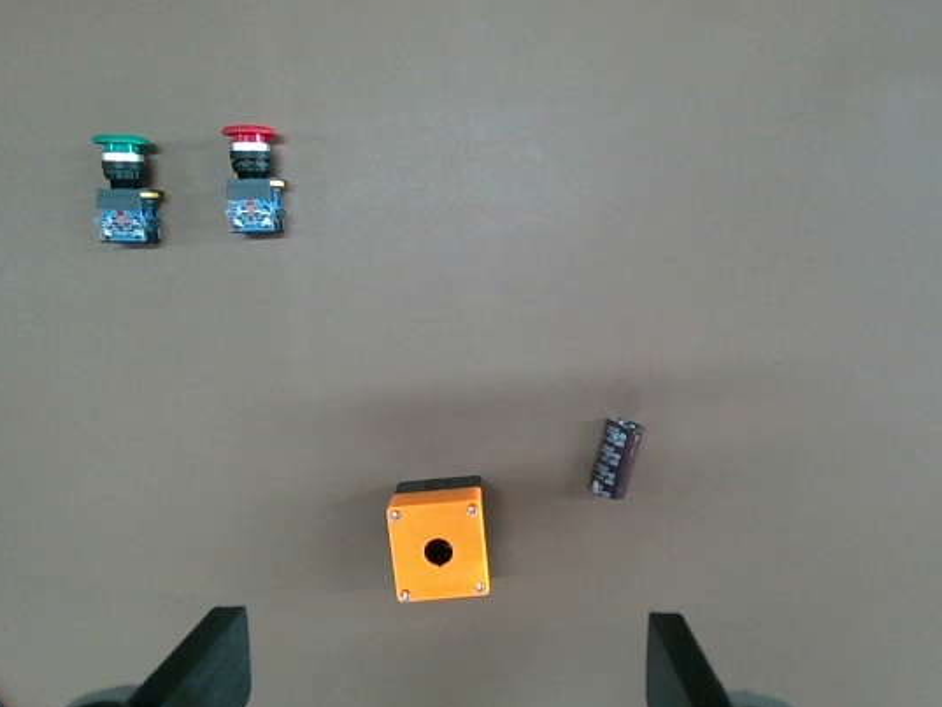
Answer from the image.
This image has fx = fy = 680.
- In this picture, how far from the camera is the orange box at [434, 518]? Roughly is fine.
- 515 mm
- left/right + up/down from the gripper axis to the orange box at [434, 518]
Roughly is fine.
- left by 35 mm, down by 84 mm
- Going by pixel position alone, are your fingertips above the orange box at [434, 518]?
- no
